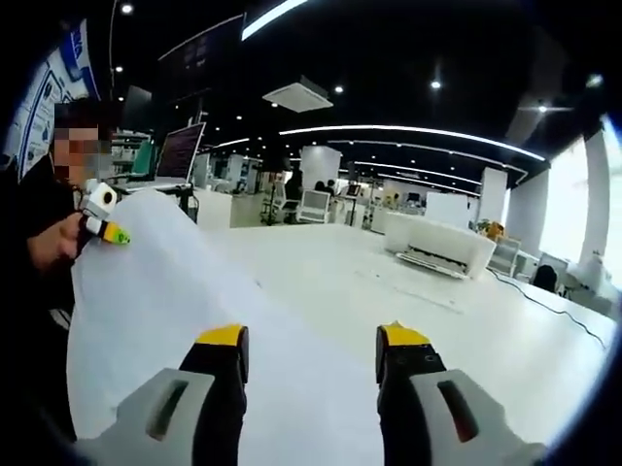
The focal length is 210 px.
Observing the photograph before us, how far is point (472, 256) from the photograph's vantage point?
51.6cm

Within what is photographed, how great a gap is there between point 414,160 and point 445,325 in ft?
17.82

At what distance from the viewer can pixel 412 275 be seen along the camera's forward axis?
0.51 metres

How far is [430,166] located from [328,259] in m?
5.42

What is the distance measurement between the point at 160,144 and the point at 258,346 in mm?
1707

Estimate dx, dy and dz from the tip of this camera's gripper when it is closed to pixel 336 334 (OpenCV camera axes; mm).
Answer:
(23, 79, 127)

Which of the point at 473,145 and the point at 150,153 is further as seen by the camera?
the point at 473,145

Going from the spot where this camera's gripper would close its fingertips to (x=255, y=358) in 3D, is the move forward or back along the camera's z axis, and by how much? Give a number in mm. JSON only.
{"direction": "forward", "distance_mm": 60}

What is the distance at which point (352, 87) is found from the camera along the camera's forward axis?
2.70 metres

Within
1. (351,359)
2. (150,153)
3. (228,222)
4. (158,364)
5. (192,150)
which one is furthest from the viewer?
(228,222)

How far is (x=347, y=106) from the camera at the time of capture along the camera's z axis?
341.3 centimetres

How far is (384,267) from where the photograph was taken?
21.61 inches

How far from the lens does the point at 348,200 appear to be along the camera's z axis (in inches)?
150.51

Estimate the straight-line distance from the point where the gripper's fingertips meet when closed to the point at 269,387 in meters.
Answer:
0.11

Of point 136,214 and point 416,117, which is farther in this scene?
point 416,117

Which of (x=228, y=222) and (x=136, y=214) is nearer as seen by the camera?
(x=136, y=214)

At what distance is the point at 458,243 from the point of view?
0.55 m

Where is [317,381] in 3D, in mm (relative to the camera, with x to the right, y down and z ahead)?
(6, 148, 170)

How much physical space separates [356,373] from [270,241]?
0.50 m

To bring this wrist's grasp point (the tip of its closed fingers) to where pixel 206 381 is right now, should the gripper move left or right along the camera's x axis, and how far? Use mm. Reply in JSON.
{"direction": "left", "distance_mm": 48}

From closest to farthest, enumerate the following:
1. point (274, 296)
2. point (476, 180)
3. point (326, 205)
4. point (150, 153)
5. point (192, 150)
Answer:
1. point (274, 296)
2. point (192, 150)
3. point (150, 153)
4. point (326, 205)
5. point (476, 180)

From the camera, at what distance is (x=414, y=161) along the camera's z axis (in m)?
4.63

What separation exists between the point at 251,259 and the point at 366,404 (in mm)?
394

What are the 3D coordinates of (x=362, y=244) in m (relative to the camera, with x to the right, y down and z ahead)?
(0.197, 0.033, 0.785)

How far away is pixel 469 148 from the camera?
3510 mm

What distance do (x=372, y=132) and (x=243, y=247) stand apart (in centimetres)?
502.0

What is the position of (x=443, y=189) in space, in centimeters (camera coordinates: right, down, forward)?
(367.7, -128.0, 475.7)
